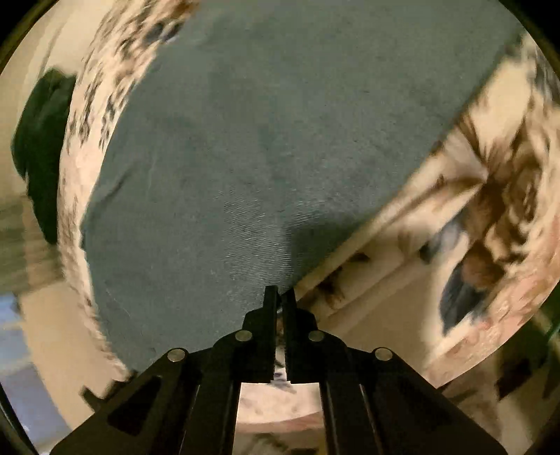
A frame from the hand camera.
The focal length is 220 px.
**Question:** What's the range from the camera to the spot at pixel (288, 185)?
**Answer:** Close to 0.118 m.

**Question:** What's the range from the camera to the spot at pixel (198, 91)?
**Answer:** Close to 0.126 m.

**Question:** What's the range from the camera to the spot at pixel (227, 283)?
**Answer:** Close to 0.133 m.

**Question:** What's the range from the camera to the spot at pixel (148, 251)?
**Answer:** Close to 0.152 m.

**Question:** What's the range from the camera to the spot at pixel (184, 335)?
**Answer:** Close to 0.148 m.

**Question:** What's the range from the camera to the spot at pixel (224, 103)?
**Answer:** Close to 0.122 m.

